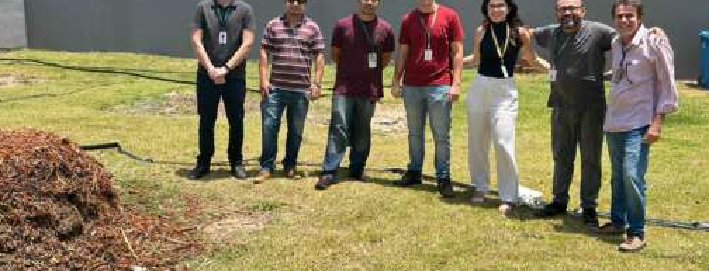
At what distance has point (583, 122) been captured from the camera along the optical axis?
459 centimetres

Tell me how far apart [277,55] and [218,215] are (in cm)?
136

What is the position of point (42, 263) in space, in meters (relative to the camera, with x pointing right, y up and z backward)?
(-1.58, -0.65, -3.77)

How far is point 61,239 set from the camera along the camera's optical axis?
3996 mm

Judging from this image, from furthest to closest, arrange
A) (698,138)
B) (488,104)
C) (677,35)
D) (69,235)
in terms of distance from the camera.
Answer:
(677,35)
(698,138)
(488,104)
(69,235)

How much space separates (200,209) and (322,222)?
87 cm

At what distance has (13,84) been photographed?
11800mm

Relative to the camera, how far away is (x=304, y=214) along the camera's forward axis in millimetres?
4981

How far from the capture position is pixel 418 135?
18.0 feet

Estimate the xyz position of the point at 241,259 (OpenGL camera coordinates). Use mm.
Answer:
(-622, -680, -4114)

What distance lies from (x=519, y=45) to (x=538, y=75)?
717cm

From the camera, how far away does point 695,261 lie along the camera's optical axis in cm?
410

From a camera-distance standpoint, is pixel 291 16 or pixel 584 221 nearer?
pixel 584 221

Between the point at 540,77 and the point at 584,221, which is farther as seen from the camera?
the point at 540,77

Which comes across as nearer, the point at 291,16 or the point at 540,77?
the point at 291,16

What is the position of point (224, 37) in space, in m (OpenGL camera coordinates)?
(-0.97, 0.73, -5.56)

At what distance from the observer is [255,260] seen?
408 cm

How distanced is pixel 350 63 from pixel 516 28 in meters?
1.28

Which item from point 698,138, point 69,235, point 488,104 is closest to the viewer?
point 69,235

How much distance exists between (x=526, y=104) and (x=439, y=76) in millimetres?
4665

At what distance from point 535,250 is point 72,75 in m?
10.6

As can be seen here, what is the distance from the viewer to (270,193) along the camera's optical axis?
545 cm

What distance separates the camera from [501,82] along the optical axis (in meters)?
4.85
